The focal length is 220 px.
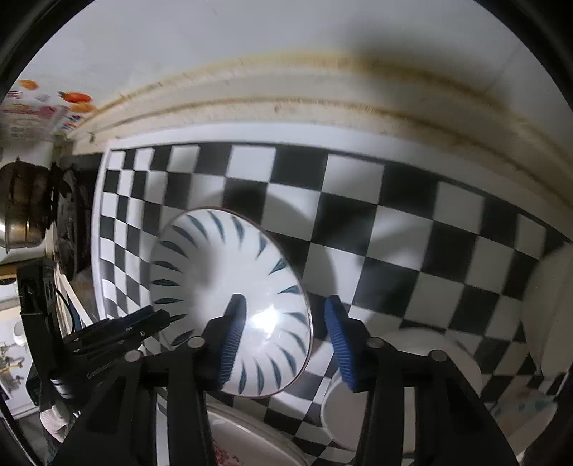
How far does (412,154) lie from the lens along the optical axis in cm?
13.1

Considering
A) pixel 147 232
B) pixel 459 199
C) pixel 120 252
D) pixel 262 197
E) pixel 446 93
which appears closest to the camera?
pixel 446 93

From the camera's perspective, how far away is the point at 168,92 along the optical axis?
164 mm

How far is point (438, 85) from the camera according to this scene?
0.271ft

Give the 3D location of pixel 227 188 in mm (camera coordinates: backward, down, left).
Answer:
(-187, -49, 52)

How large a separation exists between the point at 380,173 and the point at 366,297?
9.2 cm

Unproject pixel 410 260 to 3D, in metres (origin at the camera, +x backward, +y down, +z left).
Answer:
(-0.140, 0.012, -0.090)

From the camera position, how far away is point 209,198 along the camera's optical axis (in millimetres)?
195

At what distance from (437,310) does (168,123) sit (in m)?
0.335

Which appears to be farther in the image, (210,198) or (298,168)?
(210,198)

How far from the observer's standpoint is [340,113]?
14.6 centimetres

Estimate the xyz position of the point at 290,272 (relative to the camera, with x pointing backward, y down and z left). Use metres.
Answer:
(-0.159, 0.021, -0.003)

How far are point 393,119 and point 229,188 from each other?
5.86 inches

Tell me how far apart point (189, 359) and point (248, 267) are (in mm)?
122

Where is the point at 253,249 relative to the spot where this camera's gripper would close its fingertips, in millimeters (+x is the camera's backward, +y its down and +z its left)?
(-46, -32, 28)

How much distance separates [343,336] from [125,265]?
32.3 cm

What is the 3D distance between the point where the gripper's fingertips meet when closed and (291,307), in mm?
43

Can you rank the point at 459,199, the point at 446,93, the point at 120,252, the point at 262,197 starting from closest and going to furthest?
1. the point at 446,93
2. the point at 459,199
3. the point at 262,197
4. the point at 120,252

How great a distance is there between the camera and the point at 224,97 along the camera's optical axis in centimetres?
17.0

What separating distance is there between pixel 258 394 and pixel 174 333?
0.121m

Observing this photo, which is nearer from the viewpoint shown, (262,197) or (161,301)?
(262,197)

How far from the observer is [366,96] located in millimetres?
124

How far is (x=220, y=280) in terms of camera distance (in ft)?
0.656

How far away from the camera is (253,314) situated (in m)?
0.190

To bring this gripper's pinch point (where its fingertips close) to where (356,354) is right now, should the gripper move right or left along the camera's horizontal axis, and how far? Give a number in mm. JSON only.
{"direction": "right", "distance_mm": 26}

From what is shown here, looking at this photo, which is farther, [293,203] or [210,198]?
[210,198]

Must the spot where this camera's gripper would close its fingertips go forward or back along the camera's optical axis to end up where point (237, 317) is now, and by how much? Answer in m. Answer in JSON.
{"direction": "back", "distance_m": 0.028}
